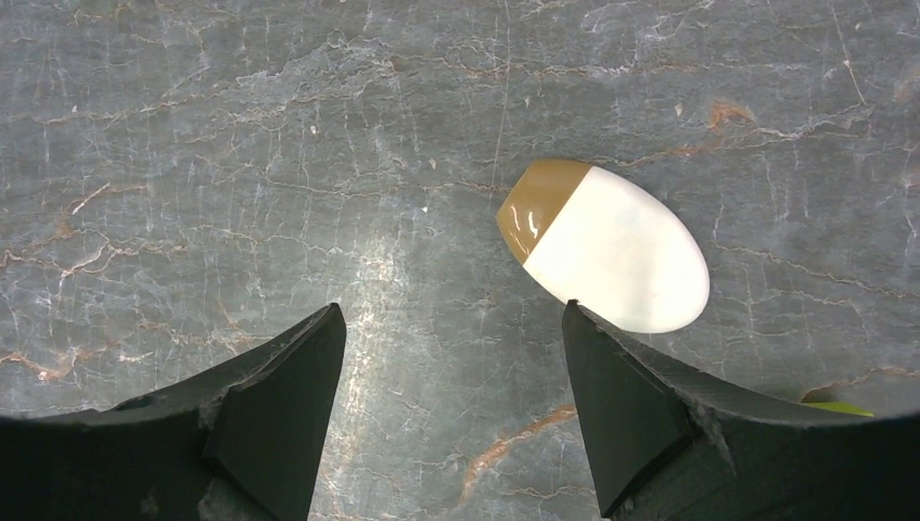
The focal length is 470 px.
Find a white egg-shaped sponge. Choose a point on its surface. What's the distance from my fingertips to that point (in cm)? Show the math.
Where the fingertips would meet: at (452, 314), depth ~ 15.0 cm
White egg-shaped sponge: at (608, 250), depth ~ 20.4 cm
Forward = object depth - fingertip depth = 20.4 - 15.0 = 5.4 cm
Right of the fingertips ~ 6.7 cm
Down from the fingertips ~ -2.2 cm
Distance = sqrt(forward**2 + right**2 + down**2) = sqrt(5.4**2 + 6.7**2 + (-2.2)**2) = 8.9 cm
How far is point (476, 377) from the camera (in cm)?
23.9
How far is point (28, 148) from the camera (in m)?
0.30
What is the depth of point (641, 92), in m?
0.23
